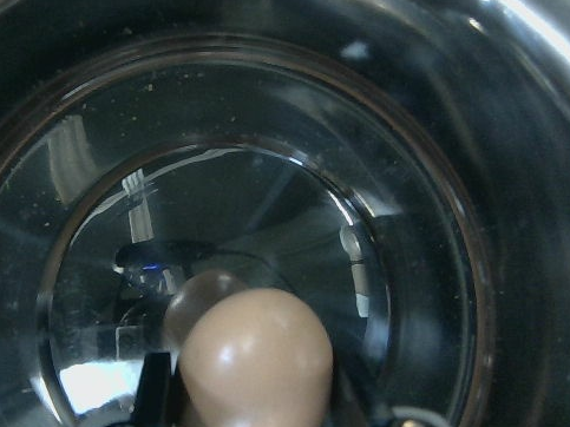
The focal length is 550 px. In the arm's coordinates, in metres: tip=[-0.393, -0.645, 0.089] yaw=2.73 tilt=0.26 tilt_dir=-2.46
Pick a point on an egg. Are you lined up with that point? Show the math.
Egg: pixel (253, 375)
Going straight down, the gripper lands at: (250, 384)
Error right in the picture ≈ -0.003 m
Error up in the picture ≈ 0.006 m
Picture right, in the arm's axes = (cos(yaw), sin(yaw)) = (cos(2.73), sin(2.73)) = (-0.916, 0.400)
Picture up, in the arm's axes = (-sin(yaw), cos(yaw)) = (-0.400, -0.916)
Move = error right * picture right + error up * picture up = -0.003 * (-0.916, 0.400) + 0.006 * (-0.400, -0.916) = (0.000, -0.007) m
New position = tip + move = (-0.393, -0.645) + (0.000, -0.007) = (-0.393, -0.652) m
Length of the move = sqrt(0.000^2 + (-0.007)^2) = 0.007 m
Lined up (within 0.02 m)? 0.007 < 0.02, so yes
